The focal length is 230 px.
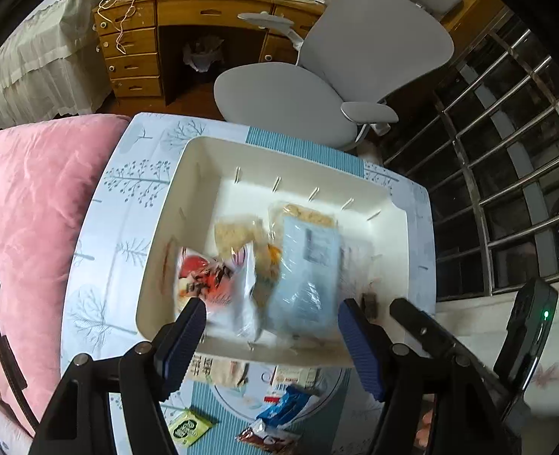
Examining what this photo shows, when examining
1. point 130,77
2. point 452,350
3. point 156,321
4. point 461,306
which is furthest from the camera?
point 130,77

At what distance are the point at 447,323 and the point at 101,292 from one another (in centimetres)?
59.8

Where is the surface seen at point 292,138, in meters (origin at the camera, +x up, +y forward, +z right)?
(0.164, 0.412, 0.026)

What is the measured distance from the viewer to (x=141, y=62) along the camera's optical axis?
0.784 m

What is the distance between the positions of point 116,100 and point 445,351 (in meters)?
1.683

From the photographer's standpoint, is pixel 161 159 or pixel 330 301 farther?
pixel 161 159

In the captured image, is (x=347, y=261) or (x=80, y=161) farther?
(x=80, y=161)

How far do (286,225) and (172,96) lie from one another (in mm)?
1321

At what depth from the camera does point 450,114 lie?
1.792 ft

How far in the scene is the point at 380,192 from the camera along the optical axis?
0.323 metres

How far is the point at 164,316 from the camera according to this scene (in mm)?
236

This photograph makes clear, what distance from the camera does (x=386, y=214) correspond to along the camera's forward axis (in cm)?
34.8

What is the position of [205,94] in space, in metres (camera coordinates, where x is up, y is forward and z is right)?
(0.805, 1.190, -0.433)

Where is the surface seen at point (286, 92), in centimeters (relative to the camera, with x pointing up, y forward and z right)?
(47.8, 72.5, 2.8)

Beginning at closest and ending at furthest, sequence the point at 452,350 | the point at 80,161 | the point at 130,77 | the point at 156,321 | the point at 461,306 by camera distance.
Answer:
the point at 452,350, the point at 156,321, the point at 461,306, the point at 80,161, the point at 130,77

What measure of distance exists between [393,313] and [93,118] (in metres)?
0.770

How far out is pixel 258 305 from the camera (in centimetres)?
24.8

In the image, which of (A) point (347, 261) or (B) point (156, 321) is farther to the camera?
(A) point (347, 261)

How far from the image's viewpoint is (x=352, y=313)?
0.343 feet

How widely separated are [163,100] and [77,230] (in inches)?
40.51

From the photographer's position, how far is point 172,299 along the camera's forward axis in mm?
249

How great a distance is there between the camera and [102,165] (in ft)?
1.453

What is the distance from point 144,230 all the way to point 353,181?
11.95 inches
